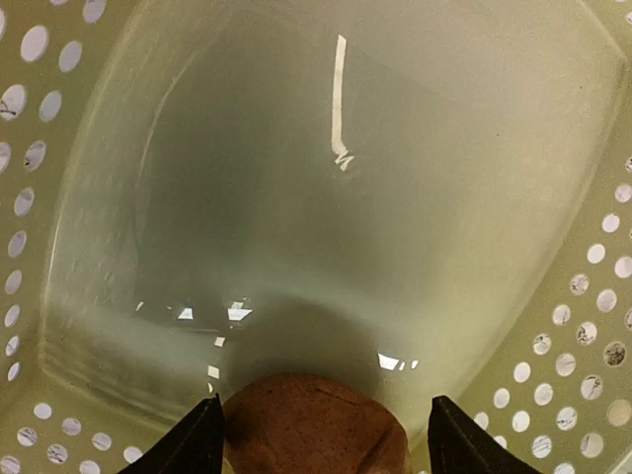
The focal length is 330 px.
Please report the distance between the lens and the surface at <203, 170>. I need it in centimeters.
9.9 cm
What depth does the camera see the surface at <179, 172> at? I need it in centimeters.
9.7 cm
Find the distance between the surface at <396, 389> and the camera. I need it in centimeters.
13.5 cm
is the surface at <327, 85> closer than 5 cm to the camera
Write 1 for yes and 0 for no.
0
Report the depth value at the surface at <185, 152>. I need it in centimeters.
9.6 cm
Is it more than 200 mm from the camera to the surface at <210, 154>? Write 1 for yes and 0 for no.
0
